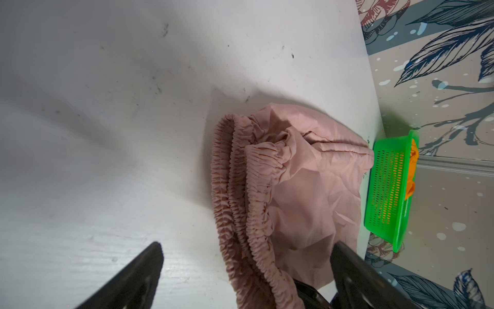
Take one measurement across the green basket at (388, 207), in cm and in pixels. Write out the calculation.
Real size ≈ 31.2 cm
Opposite edges: (383, 239), (397, 137)
Size in pixels = sqrt((397 - 383)^2 + (239 - 137)^2) = 103 px
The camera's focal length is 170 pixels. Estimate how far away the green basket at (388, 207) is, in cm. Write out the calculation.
Depth = focal length * real size / size in pixels = 170 * 31.2 / 103 = 51.5 cm
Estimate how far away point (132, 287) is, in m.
0.071
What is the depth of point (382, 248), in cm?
71.7
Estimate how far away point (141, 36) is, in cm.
12.9
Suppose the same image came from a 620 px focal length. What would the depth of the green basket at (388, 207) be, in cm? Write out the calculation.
Depth = focal length * real size / size in pixels = 620 * 31.2 / 103 = 187.8 cm
